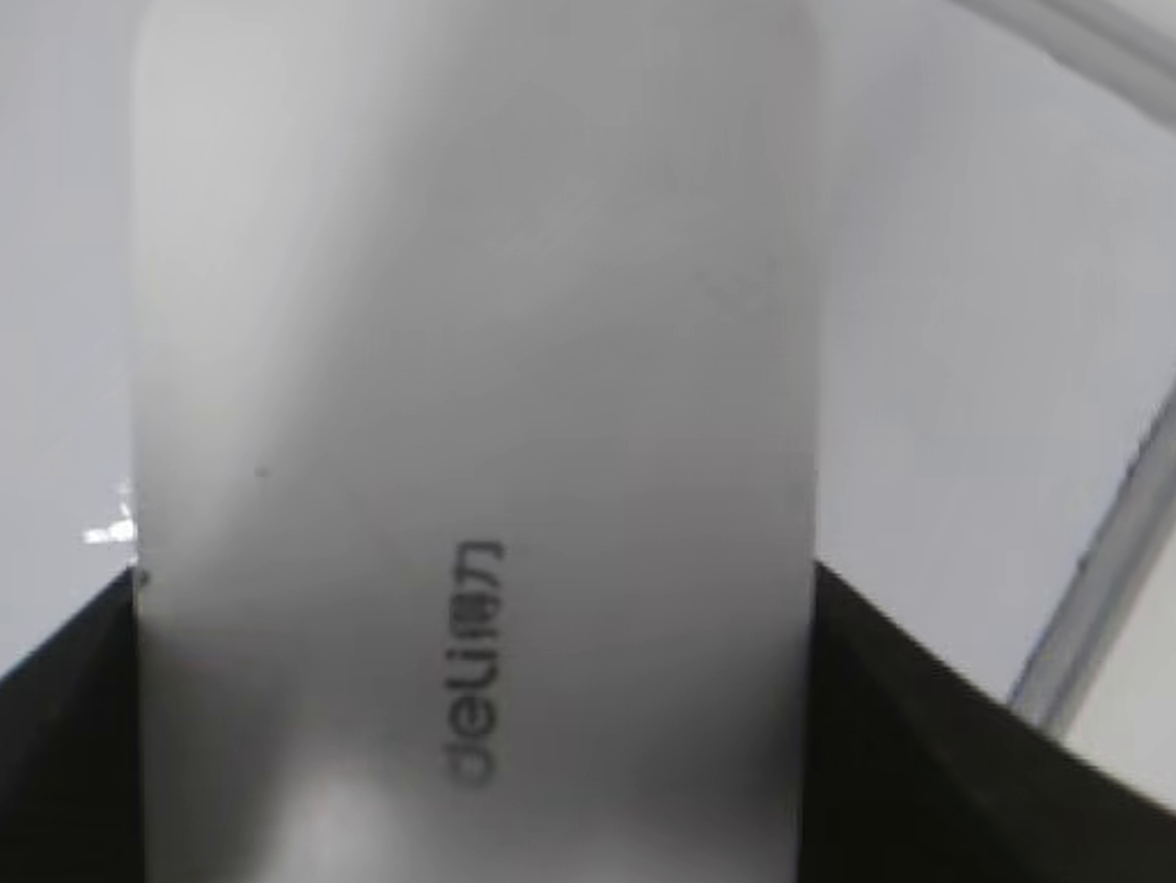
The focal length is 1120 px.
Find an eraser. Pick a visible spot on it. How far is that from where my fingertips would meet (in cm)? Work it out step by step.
Where the fingertips would meet: pixel (468, 634), depth ≈ 12.1 cm
Eraser: pixel (475, 462), depth ≈ 9.8 cm
Forward = object depth − fingertip depth = 9.8 − 12.1 = -2.3 cm
Right of the fingertips ≈ 0.1 cm
Down from the fingertips ≈ -2.0 cm
Distance = √(forward² + right² + down²) = √((-2.3)² + 0.1² + (-2.0)²) = 3.0 cm
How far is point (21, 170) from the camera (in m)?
0.27
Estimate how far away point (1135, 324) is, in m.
0.30
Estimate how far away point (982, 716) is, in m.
0.09
